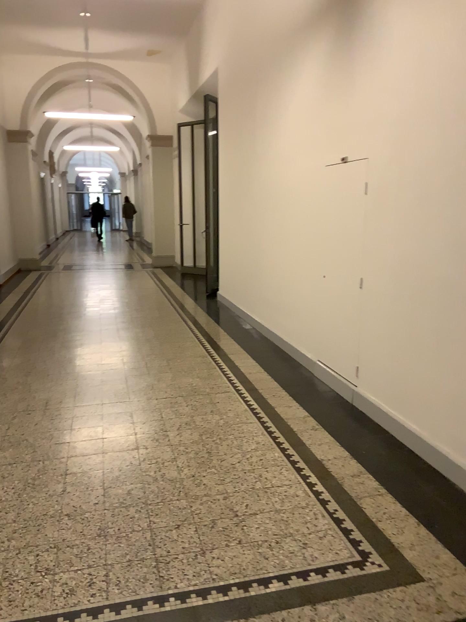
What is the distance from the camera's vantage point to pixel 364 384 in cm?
370

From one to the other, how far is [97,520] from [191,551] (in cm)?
51

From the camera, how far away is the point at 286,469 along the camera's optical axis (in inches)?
113

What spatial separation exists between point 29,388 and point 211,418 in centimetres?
155

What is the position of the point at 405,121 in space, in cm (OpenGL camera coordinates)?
(100, 110, -302)

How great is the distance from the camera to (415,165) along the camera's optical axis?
116 inches

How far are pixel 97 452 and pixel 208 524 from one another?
988mm

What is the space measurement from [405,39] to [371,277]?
1440 mm

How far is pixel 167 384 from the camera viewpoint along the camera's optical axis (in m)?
4.20

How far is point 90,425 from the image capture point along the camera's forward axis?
341 cm

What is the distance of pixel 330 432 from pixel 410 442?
49cm

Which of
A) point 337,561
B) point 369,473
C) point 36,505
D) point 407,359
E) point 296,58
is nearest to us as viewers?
point 337,561

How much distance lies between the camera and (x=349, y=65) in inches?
144

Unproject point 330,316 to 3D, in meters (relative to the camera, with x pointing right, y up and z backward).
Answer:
(0.78, -0.05, -4.19)

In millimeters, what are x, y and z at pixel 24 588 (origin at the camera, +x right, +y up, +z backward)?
(-805, -1069, -1982)

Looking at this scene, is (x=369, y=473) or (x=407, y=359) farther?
(x=407, y=359)

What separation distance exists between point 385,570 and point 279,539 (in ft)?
1.49

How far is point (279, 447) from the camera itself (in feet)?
10.3

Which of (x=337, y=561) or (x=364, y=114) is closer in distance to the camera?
(x=337, y=561)

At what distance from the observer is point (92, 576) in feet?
6.66

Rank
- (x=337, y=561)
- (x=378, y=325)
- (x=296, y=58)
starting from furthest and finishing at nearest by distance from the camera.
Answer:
(x=296, y=58) > (x=378, y=325) > (x=337, y=561)

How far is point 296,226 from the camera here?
482 centimetres
